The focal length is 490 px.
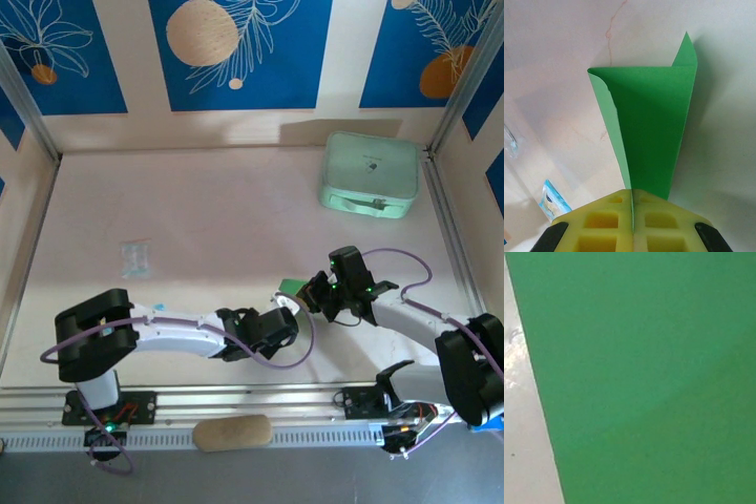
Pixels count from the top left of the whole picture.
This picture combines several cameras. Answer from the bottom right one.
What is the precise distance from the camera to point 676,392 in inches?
4.64

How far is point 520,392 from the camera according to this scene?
0.135 metres

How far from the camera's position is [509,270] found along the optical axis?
0.144 metres

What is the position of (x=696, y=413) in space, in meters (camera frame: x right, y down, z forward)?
(0.016, 0.009, 0.115)

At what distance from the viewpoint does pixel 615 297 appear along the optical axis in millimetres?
127

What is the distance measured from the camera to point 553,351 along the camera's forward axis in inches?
5.26

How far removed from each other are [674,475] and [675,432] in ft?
0.034

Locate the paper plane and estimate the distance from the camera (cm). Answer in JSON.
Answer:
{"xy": [679, 374], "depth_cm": 11.8}

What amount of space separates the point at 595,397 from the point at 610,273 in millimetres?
31

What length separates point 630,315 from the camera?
0.410 ft

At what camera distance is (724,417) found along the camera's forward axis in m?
0.113

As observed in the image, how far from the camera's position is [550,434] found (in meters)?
0.130

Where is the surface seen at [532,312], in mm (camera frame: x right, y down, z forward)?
(-26, -17, 139)
